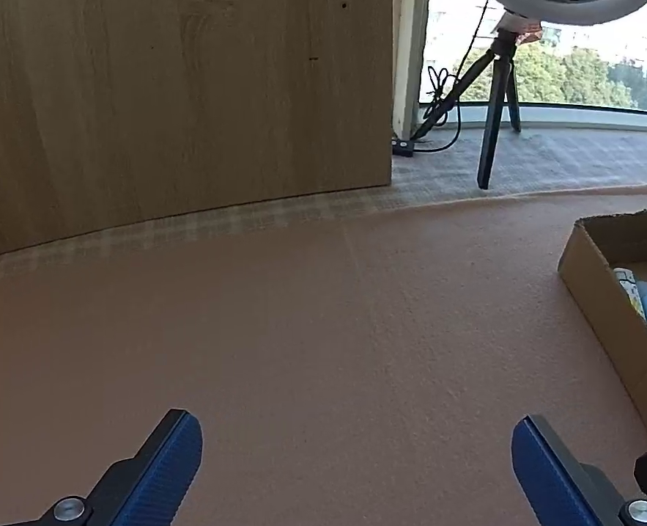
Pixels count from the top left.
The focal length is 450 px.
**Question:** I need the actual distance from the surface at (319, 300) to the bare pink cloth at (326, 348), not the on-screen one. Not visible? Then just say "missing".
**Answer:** 51 mm

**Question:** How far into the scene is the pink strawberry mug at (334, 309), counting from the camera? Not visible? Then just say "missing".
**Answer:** missing

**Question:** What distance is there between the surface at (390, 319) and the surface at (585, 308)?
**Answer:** 183 mm

